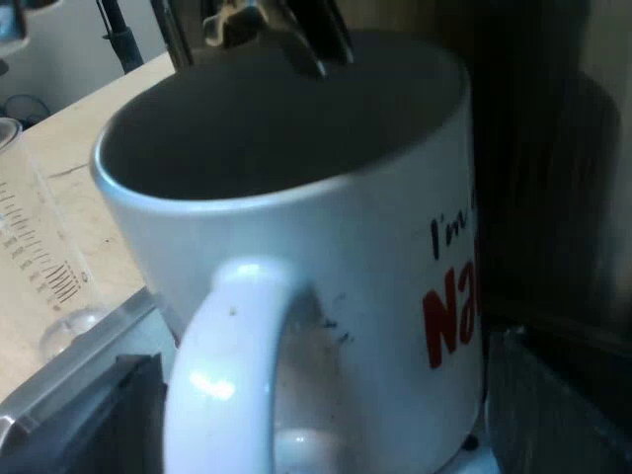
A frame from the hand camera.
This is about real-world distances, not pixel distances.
The vector from the spot at <446, 384> to the spot at <152, 440> has a length of 0.068 m.
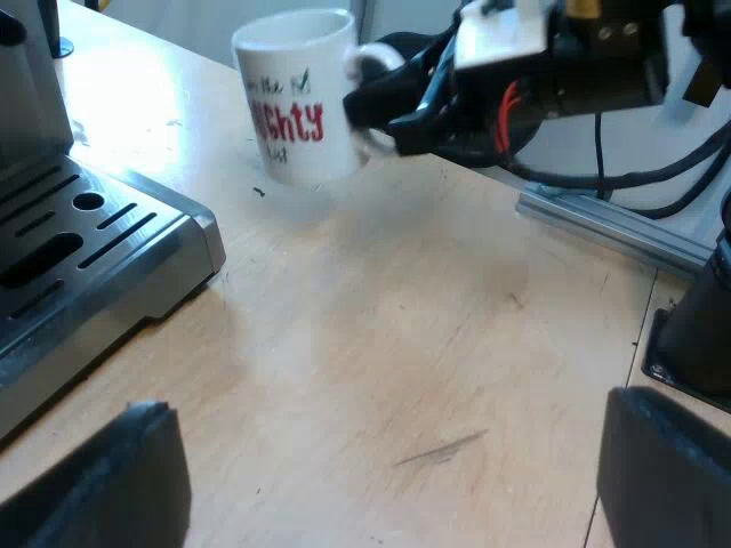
The vector from the bench at pixel <434, 343> to the spot at <282, 166> has a length of 0.162 m.
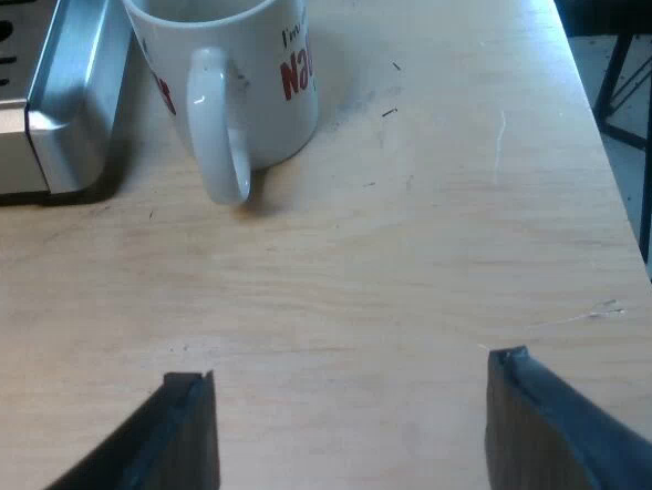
The vector from the espresso machine at pixel <66, 85> to the table at pixel <414, 256> has a length of 0.191 m.
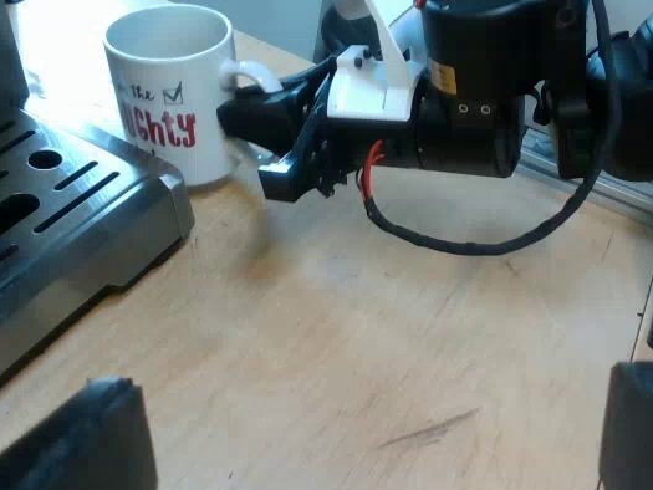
The vector from the spot at <561, 70> to the spot at <432, 182> has a length of 0.244 m.
